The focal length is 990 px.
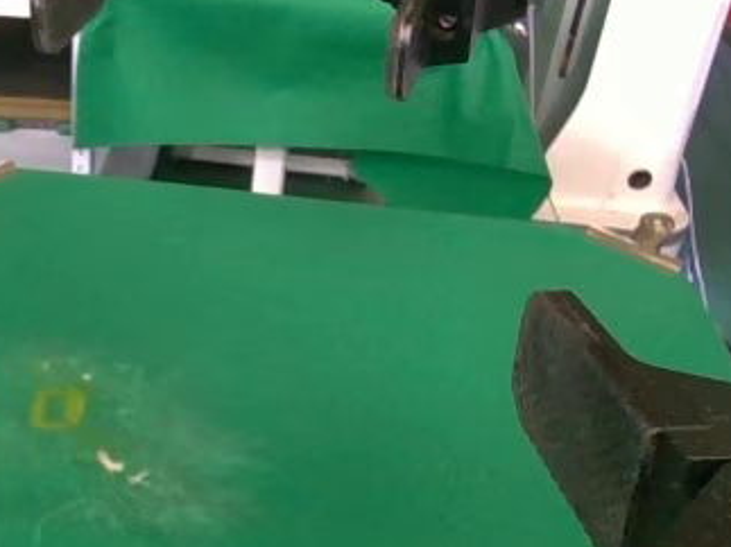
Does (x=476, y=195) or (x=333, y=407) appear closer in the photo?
(x=333, y=407)

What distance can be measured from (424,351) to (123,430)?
0.705 ft

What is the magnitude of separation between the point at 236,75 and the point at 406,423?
0.82m

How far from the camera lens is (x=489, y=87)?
132.4cm

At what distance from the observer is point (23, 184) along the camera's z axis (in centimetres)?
75.2

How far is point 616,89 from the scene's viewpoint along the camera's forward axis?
186.5 centimetres

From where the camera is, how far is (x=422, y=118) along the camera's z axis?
52.88 inches

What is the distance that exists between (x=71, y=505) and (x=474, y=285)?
1.170 ft

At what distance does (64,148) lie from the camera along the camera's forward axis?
1.86 metres

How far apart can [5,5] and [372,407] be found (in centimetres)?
114.5

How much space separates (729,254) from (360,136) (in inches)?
59.15

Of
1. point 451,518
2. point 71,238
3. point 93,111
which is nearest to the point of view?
point 451,518

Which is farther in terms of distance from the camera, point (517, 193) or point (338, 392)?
point (517, 193)

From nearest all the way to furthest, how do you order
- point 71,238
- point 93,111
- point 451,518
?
point 451,518 < point 71,238 < point 93,111

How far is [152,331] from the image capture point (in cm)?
63.2

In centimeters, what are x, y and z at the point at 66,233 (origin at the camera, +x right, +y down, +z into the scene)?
(-22.1, -2.9, 70.6)

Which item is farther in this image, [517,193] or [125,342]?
[517,193]

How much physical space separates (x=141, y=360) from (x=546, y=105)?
4.560 ft

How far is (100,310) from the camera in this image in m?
0.64

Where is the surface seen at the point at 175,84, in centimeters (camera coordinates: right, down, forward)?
(-25.9, -25.9, 132.2)

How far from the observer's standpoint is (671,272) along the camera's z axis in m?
0.81

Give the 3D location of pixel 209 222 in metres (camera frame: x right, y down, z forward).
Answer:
(-0.121, -0.039, 0.756)

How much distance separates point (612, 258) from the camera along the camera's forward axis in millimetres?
812
